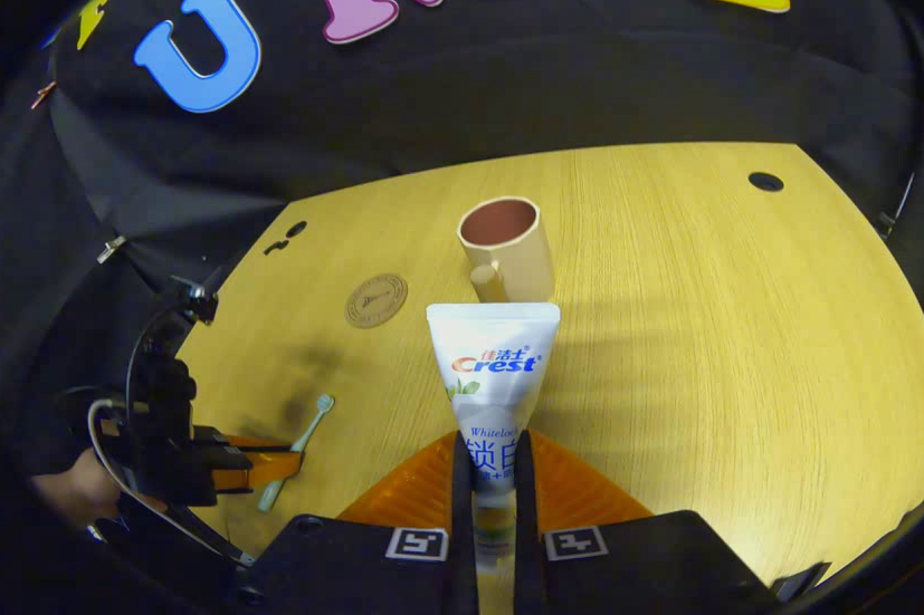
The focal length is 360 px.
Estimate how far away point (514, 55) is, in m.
0.409
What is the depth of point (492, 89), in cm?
47.0
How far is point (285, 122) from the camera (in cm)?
52.8
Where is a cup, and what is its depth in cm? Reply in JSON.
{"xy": [499, 229], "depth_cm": 36.7}
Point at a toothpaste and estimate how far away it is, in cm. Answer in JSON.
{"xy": [489, 335], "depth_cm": 11.6}
